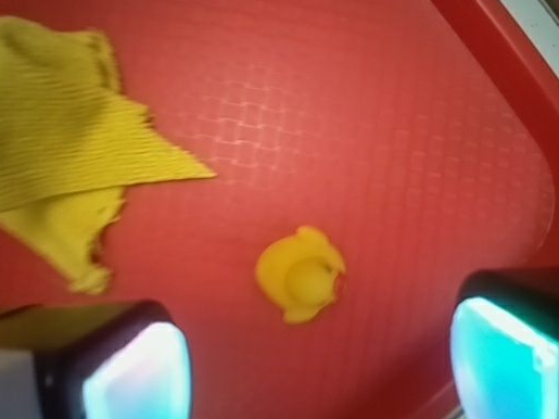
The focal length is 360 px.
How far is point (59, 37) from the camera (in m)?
0.13
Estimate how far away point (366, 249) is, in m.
0.15
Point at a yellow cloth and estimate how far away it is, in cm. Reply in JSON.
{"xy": [74, 142], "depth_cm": 13.1}
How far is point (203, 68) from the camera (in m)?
0.15
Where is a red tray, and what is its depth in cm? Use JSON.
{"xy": [364, 98], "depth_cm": 15.9}
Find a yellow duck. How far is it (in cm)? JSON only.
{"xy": [301, 269], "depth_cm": 12.5}
